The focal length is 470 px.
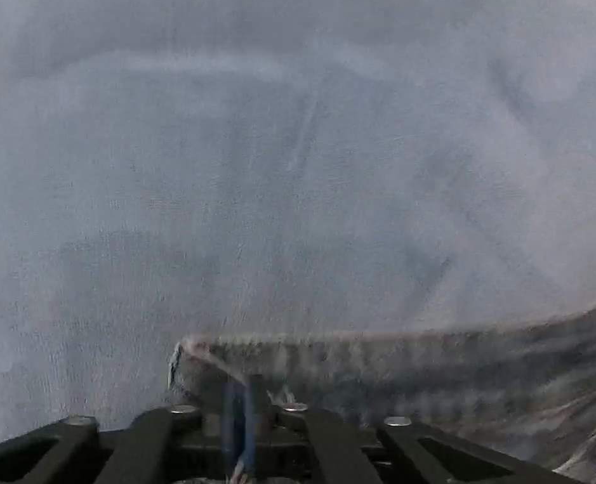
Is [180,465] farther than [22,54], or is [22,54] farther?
[22,54]

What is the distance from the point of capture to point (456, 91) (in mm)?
296

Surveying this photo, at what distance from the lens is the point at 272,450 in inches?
3.57

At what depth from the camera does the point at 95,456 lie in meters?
0.081

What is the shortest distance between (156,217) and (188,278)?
0.111 ft

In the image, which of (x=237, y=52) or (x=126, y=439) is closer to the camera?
(x=126, y=439)

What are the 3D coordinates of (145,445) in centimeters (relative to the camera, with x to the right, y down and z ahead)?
(-2.9, 3.9, 8.1)

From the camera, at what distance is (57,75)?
242 millimetres

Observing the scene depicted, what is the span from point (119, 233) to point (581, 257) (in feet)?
0.853

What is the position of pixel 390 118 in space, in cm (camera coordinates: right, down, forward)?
(5.6, -7.3, 27.0)

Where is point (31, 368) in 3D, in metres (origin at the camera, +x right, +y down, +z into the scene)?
(-0.106, 0.050, 0.161)

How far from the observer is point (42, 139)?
216 mm

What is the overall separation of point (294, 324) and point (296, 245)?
0.125 feet

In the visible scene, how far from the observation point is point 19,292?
0.574 ft

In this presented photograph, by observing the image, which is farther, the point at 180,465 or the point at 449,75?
the point at 449,75

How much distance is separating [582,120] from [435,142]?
15.9 centimetres

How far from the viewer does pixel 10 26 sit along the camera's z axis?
0.842 feet

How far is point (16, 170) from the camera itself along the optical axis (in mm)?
203

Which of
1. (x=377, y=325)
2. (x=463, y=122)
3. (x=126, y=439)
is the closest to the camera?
(x=126, y=439)

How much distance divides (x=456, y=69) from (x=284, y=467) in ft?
0.980

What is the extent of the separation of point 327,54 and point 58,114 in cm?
17.0

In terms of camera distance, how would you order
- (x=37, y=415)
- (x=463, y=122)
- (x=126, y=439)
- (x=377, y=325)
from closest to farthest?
(x=126, y=439) → (x=37, y=415) → (x=377, y=325) → (x=463, y=122)

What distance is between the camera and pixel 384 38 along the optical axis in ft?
1.012
